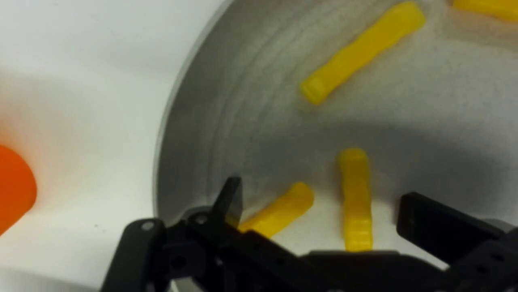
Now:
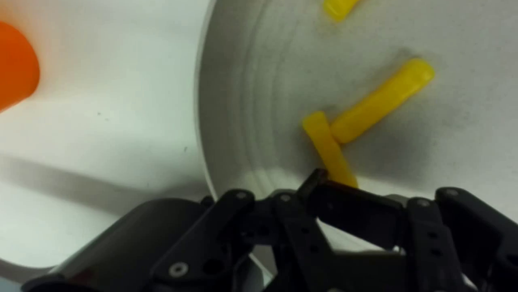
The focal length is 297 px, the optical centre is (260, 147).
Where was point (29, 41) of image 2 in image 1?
[26, 162]
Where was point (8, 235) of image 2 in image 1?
out of view
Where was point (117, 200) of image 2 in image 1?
out of view
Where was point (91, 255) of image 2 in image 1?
out of view
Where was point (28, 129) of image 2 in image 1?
[27, 241]
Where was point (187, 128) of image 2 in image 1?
hidden
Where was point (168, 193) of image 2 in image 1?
out of view
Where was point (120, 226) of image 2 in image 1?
out of view
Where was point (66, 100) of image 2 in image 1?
[62, 214]
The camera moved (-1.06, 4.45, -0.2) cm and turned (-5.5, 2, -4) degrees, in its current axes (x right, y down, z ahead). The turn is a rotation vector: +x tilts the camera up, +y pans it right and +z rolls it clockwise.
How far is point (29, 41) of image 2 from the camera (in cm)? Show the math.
In image 1: (26, 162)
Lens distortion: small
Without the rotation = (26, 162) rotated by (5.5, -2, 4) degrees = (9, 116)
Parallax in y = 116 - 41 = 75 px
Pixels from centre = 116 - 147 = -31 px
Depth = (focal length * move down - pixels from centre * move ahead) / parallax = (297 * 4.45 - (-31) * (-0.2)) / 75 = (1321.65 - 6.2) / 75 = 1315.45 / 75 = 17.5 cm
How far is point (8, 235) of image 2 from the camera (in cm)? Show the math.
In image 1: out of view, so can't triangulate
Estimated depth: about 24.2 cm
